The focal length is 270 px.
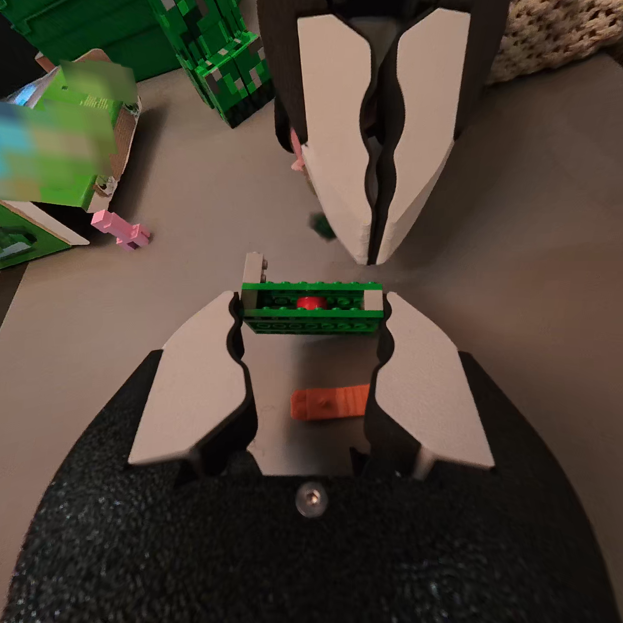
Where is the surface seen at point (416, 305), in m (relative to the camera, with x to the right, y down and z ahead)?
(0.062, -0.004, 0.160)

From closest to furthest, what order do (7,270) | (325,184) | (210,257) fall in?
(325,184) < (210,257) < (7,270)

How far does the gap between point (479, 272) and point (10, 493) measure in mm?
349

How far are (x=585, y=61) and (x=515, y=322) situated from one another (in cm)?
20.9

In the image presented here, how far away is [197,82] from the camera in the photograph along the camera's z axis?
30.0 centimetres

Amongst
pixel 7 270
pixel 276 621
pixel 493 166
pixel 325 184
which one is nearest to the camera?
pixel 276 621

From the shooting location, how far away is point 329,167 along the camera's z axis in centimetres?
10.7

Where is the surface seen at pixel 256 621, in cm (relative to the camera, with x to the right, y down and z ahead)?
(-0.8, 4.3, 3.7)

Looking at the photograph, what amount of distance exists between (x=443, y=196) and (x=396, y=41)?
0.105m

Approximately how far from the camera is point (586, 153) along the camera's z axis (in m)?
0.165

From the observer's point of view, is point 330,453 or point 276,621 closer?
point 276,621

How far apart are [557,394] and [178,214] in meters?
0.312

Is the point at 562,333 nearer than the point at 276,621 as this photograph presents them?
No

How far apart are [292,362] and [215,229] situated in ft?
0.480

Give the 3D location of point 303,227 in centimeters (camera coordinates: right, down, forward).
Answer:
(-0.7, -6.6, 21.0)

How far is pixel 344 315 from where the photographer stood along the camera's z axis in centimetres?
11.7

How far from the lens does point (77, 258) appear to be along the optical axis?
0.284 m

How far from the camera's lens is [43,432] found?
20.4 centimetres

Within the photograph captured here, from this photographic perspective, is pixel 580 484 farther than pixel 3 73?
No

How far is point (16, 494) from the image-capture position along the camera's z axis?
18.8cm

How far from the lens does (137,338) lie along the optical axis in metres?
0.214

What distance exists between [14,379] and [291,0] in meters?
0.340

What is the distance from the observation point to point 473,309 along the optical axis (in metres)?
0.149
